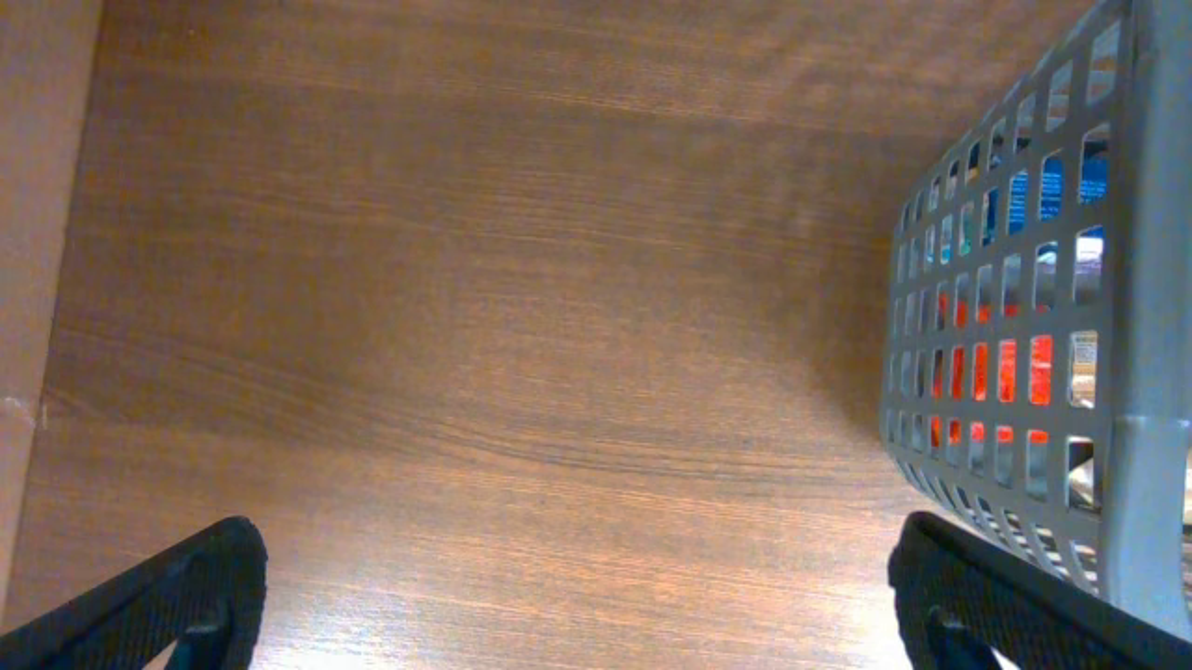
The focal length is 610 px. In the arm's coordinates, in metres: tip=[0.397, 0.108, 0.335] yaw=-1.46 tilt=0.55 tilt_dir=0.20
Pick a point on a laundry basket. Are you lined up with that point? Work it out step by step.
Laundry basket: pixel (1086, 118)
Where the gripper would land: (623, 426)
Offset right in the picture ≈ 0.152 m
Offset up in the picture ≈ 0.113 m
Picture right, in the arm's axes = (cos(yaw), sin(yaw)) = (cos(-1.46), sin(-1.46)) = (0.111, -0.994)
Picture up, in the arm's axes = (-sin(yaw), cos(yaw)) = (0.994, 0.111)
Move = offset right × picture right + offset up × picture up = 0.152 × (0.111, -0.994) + 0.113 × (0.994, 0.111) = (0.129, -0.139) m
Goal = tip + move = (0.397, 0.108) + (0.129, -0.139) = (0.526, -0.031) m
Distance to move = √(0.129² + (-0.139)²) = 0.190 m
Lined up (within 0.02 m)? 0.190 ≥ 0.02, so no
